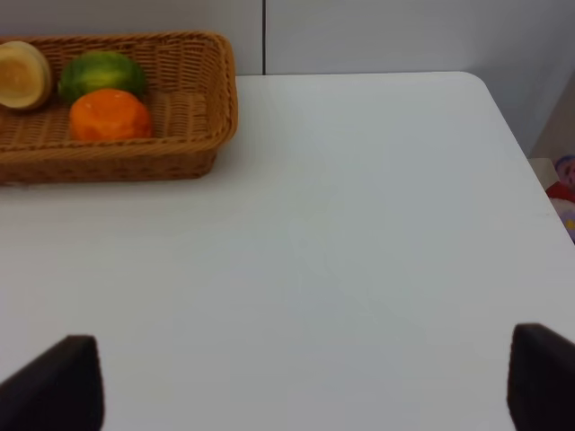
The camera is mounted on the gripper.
In the left-right direction, the orange at pixel [106, 114] is displaced from the claw by 0.17 m to the left.
Projected onto the approach axis, the distance from the fingertips to the orange at pixel [106, 114] comes to 0.40 m.
